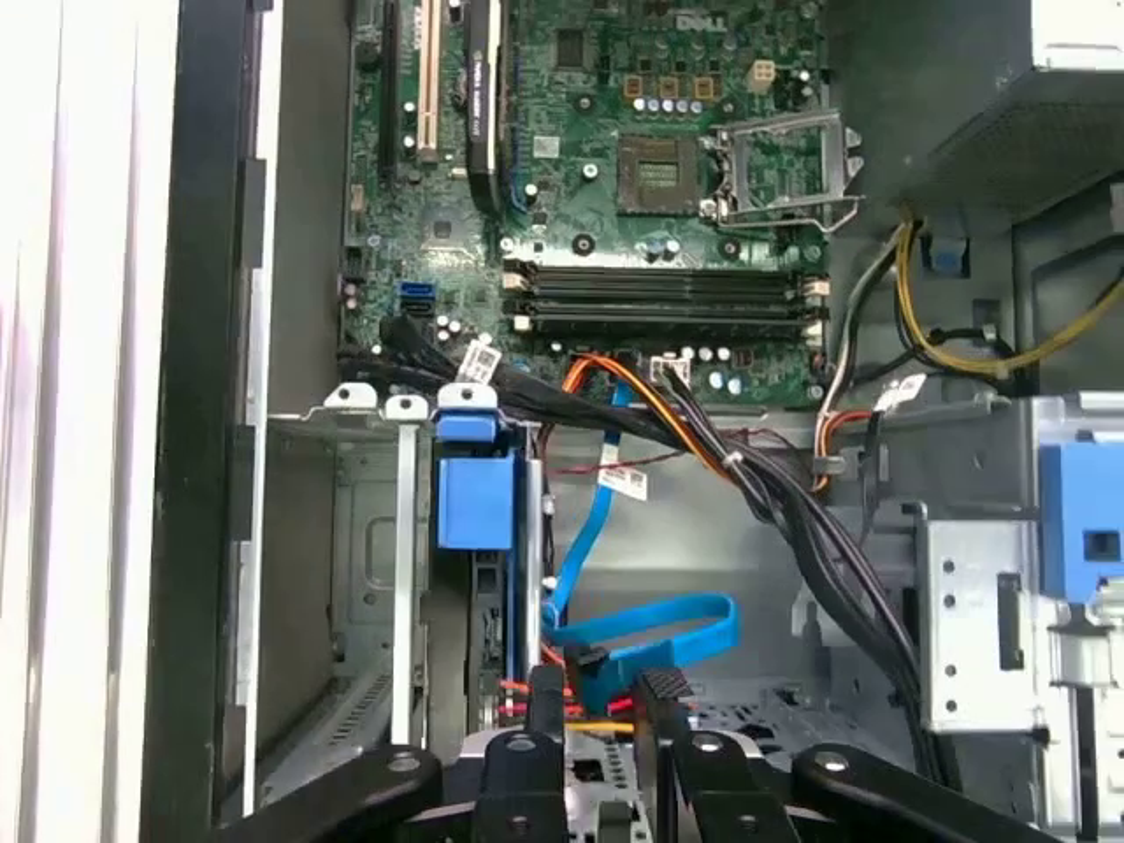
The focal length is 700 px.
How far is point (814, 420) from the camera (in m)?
0.35
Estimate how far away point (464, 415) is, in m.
0.20
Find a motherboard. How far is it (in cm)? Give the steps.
Pixel: (610, 176)
Endpoints: (348, 179), (855, 207)
Apparent size = sqrt((855 - 348)**2 + (207 - 179)**2) = 508 px
Real size ~ 25.5 cm
Distance from the camera = focal length * real size / apparent size = 700 * 25.5 / 508 = 35.1 cm
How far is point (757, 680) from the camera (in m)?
0.35
